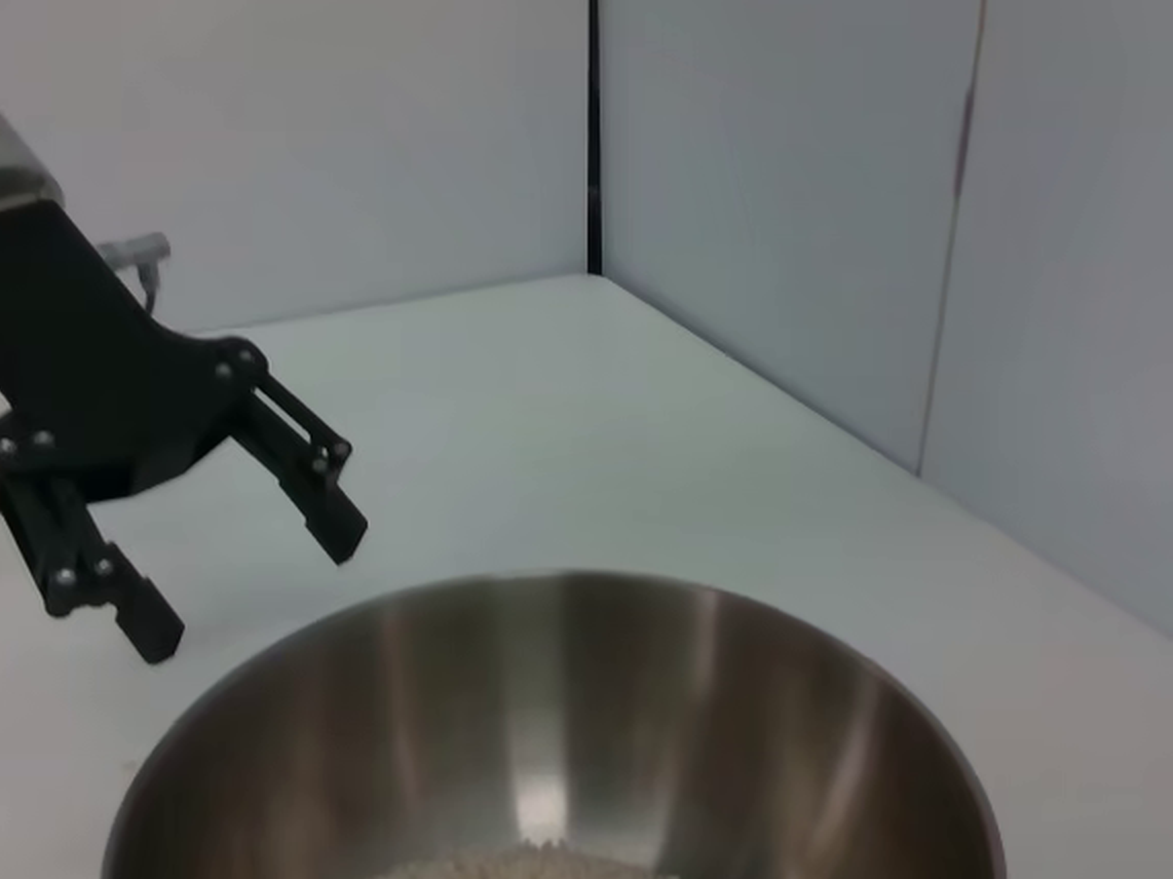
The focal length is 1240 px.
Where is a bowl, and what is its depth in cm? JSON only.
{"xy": [557, 680], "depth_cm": 43.4}
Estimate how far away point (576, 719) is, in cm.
43.4
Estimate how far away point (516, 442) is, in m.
0.705
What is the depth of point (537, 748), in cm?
43.6
